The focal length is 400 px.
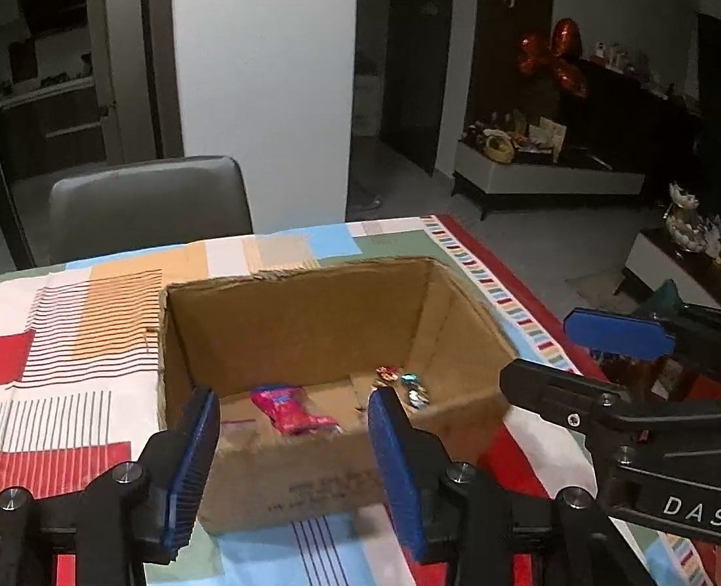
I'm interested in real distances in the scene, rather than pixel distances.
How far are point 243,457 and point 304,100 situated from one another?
4.278ft

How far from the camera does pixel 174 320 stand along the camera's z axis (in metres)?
0.288

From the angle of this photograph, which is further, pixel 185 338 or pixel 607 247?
pixel 607 247

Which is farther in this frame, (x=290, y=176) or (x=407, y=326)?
(x=290, y=176)

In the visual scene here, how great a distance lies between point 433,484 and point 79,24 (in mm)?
3815

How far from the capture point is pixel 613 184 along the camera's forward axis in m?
2.708

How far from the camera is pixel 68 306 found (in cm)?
45.4

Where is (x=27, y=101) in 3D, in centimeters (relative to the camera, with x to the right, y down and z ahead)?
(-249.7, -153.3, 205.3)

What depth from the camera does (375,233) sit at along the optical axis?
68.0 cm

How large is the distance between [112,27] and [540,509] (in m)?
1.598

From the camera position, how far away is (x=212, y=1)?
930 mm

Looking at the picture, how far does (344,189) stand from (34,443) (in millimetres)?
1390

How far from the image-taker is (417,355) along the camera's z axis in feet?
1.335

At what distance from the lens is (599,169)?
256.8cm

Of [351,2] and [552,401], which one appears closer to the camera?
[552,401]

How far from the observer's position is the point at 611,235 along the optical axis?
2583mm

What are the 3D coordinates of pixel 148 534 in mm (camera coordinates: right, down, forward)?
(-39, 48, 61)

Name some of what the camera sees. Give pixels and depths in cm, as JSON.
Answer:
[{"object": "pink snack packet", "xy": [292, 407], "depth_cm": 33.4}, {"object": "open cardboard box", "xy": [286, 479], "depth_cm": 22.1}]
